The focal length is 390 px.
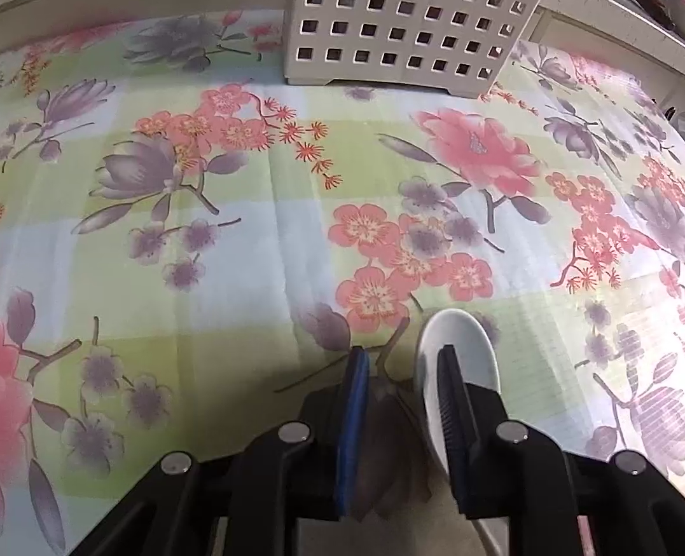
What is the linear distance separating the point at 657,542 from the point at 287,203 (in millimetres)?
171

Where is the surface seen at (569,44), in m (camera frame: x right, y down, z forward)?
(0.230, -0.248, 0.307)

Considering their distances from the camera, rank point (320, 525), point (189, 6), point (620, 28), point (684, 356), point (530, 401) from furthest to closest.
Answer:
point (620, 28) > point (189, 6) > point (684, 356) > point (530, 401) > point (320, 525)

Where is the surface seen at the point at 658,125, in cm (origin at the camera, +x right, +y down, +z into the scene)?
(36.1, -17.9, 31.9)

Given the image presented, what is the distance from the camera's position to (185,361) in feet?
0.425

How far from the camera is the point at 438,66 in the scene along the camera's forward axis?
21.8cm

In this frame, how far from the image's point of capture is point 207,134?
0.185m

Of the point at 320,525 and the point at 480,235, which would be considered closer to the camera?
the point at 320,525

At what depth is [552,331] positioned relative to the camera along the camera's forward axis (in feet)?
0.516

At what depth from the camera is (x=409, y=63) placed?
0.214 metres

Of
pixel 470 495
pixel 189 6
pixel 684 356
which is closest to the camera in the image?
pixel 470 495

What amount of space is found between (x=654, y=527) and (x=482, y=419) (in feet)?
0.151

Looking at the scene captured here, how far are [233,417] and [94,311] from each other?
7.0 cm

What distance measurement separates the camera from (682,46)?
0.905ft

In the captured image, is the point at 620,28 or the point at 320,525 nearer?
the point at 320,525

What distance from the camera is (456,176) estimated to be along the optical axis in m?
0.196

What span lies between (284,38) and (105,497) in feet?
0.791

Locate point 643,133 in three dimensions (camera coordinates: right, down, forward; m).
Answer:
(0.300, -0.147, 0.291)

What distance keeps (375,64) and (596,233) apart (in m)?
0.168

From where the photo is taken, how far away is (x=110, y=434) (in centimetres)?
11.1

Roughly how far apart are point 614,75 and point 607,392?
1.330 ft

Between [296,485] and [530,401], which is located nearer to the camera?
[296,485]

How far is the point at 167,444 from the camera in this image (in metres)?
0.114
